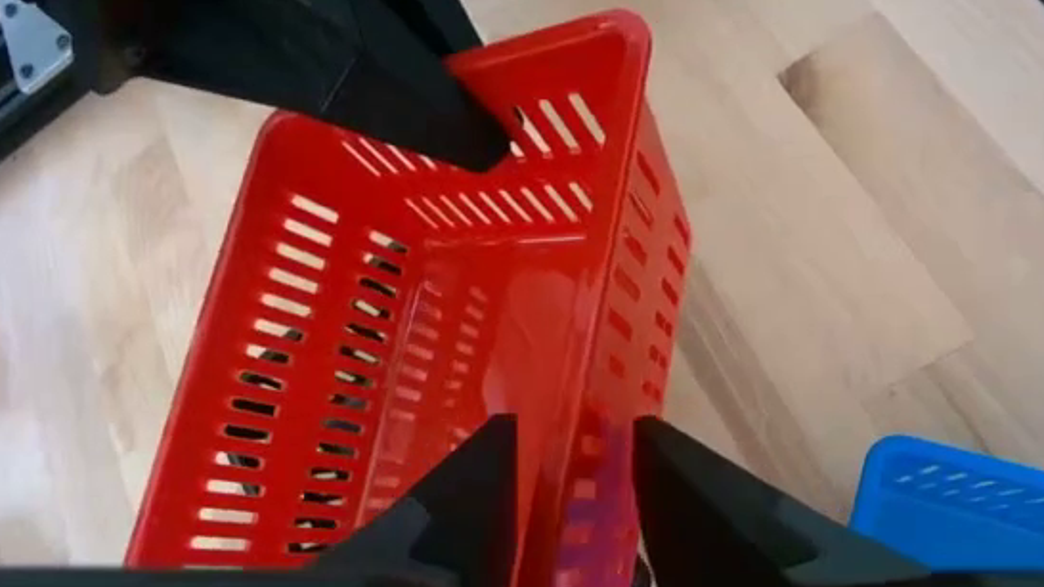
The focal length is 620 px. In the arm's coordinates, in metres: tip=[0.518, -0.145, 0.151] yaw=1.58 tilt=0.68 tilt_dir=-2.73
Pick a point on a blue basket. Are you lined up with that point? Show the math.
Blue basket: at (970, 511)
Where the gripper would land if it went straight down: (580, 449)
Gap right in the image ≈ 0.100 m
Gap up in the image ≈ -0.012 m
Image right, in the arm's axes = (cos(yaw), sin(yaw)) = (cos(1.58), sin(1.58)) = (-0.009, 1.000)
Image up, in the arm's axes = (-sin(yaw), cos(yaw)) = (-1.000, -0.009)
Move = gap right × image right + gap up × image up = 0.100 × (-0.009, 1.000) + (-0.012) × (-1.000, -0.009) = (0.011, 0.100) m
Target = tip + move = (0.518, -0.145) + (0.011, 0.100) = (0.529, -0.045) m
Length of the move = √(0.011² + 0.100²) = 0.101 m
Lined up (within 0.02 m)? 0.101 ≥ 0.02, so no
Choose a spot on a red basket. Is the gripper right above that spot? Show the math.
Red basket: at (438, 297)
Where the gripper would land if it went straight down: (580, 449)
Gap right in the image ≈ -0.053 m
Gap up in the image ≈ 0.051 m
Image right, in the arm's axes = (cos(yaw), sin(yaw)) = (cos(1.58), sin(1.58)) = (-0.009, 1.000)
Image up, in the arm's axes = (-sin(yaw), cos(yaw)) = (-1.000, -0.009)
Move = gap right × image right + gap up × image up = -0.053 × (-0.009, 1.000) + 0.051 × (-1.000, -0.009) = (-0.051, -0.053) m
Target = tip + move = (0.518, -0.145) + (-0.051, -0.053) = (0.467, -0.198) m
Length of the move = √((-0.051)² + (-0.053)²) = 0.074 m
Lined up (within 0.02 m)? 0.074 ≥ 0.02, so no
